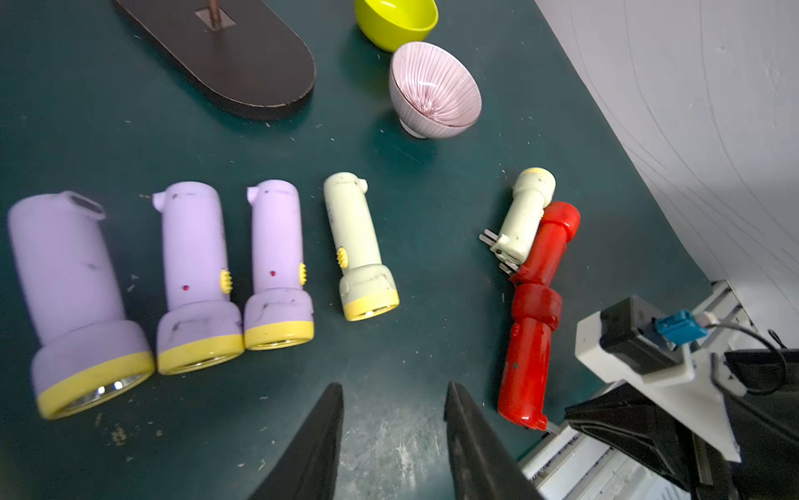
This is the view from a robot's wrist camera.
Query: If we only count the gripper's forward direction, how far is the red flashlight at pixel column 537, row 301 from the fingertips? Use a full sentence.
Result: The remaining forward travel before the fingers are even with the red flashlight at pixel column 537, row 301 is 0.165 m.
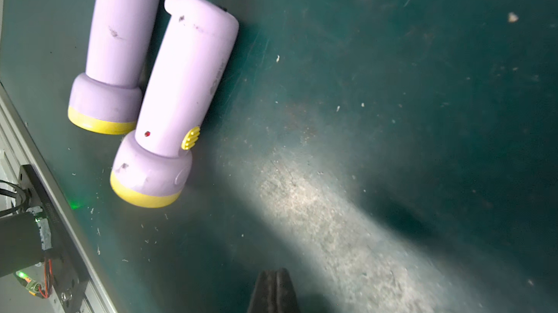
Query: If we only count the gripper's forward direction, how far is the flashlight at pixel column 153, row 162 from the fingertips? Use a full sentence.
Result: The remaining forward travel before the fingers are even with the flashlight at pixel column 153, row 162 is 0.070 m.
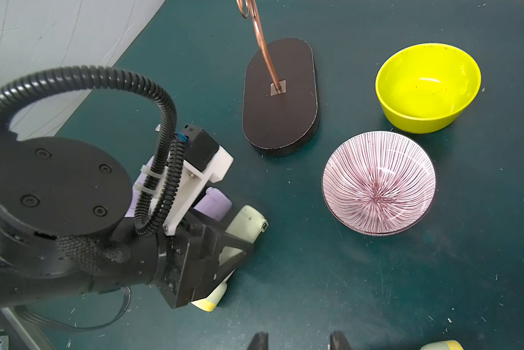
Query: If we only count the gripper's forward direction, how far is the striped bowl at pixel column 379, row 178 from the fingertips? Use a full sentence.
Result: The remaining forward travel before the fingers are even with the striped bowl at pixel column 379, row 178 is 0.232 m.
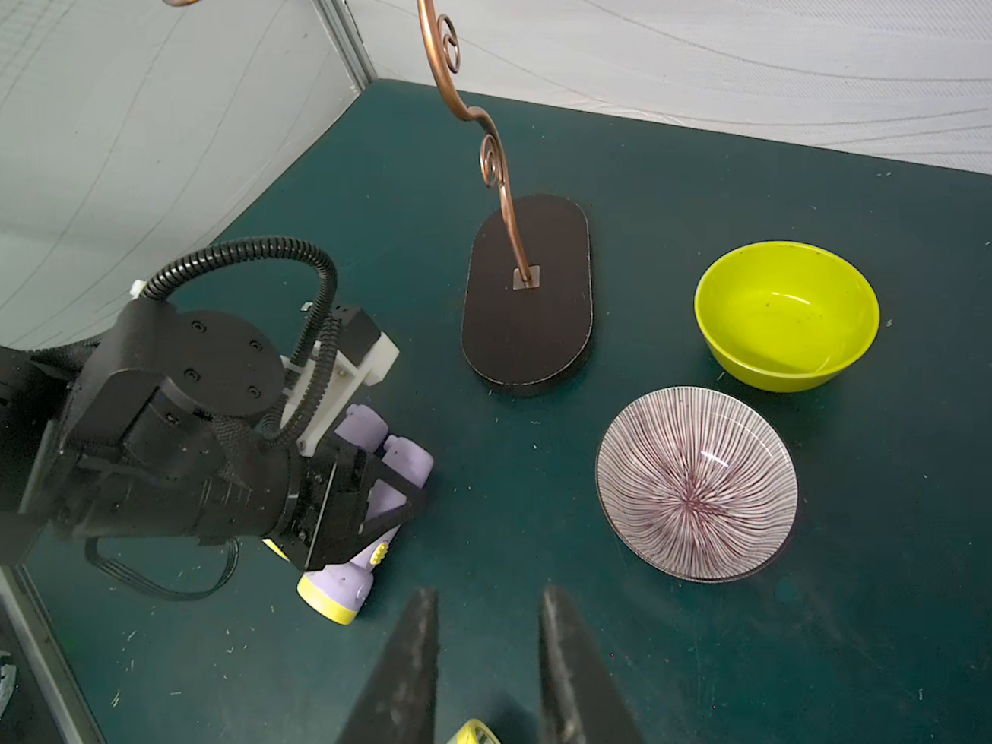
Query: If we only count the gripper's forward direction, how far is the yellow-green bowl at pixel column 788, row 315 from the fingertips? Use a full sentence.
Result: The remaining forward travel before the fingers are even with the yellow-green bowl at pixel column 788, row 315 is 0.310 m.
